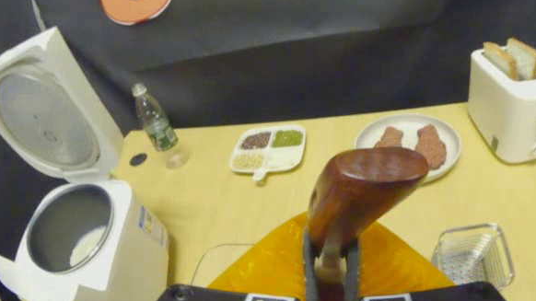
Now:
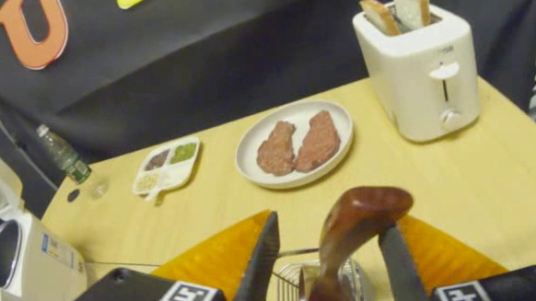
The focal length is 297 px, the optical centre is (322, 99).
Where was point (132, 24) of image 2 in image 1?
[244, 4]
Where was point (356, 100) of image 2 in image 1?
[455, 120]
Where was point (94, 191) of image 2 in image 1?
[169, 160]
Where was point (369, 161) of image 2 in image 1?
[468, 172]
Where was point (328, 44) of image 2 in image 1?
[433, 67]
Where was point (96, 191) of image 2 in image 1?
[171, 159]
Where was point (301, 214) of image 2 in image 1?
[418, 207]
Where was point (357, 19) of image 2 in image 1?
[476, 56]
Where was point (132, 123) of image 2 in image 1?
[216, 99]
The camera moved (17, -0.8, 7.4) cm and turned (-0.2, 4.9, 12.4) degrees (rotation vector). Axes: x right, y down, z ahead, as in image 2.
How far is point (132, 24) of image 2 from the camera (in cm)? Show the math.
In image 1: (244, 4)
Lens distortion: too large to triangulate
Estimated depth: about 59.7 cm
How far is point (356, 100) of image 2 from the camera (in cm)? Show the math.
In image 1: (455, 120)
Lens distortion: too large to triangulate
Estimated depth: about 51.8 cm
